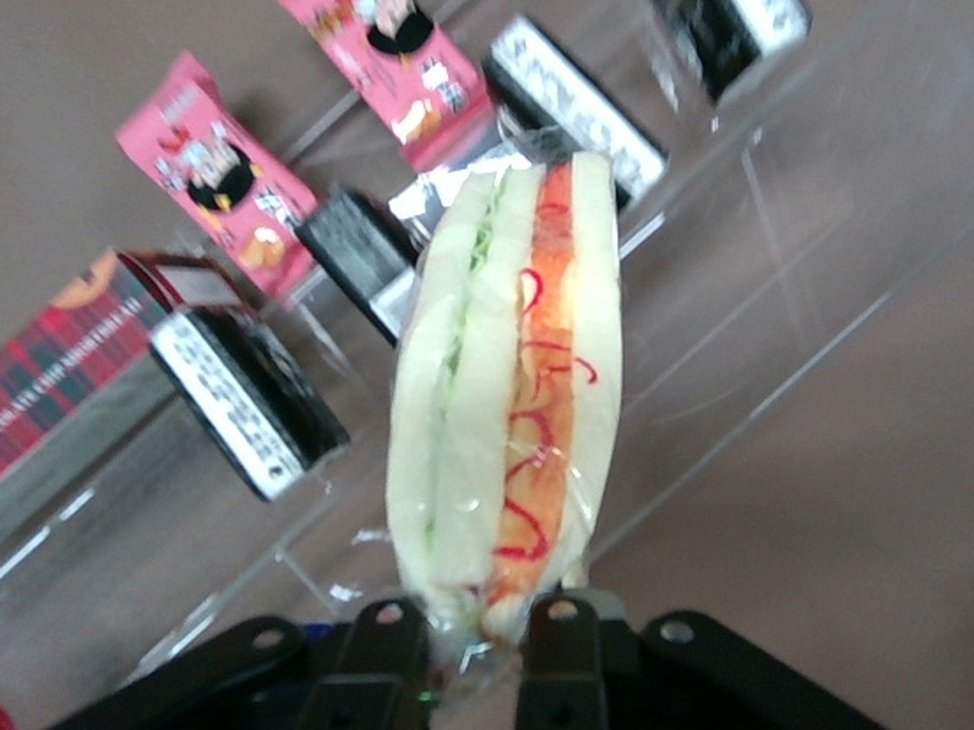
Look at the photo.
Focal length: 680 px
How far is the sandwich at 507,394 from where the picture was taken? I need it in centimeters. 12.9 cm
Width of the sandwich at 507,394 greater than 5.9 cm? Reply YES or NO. NO
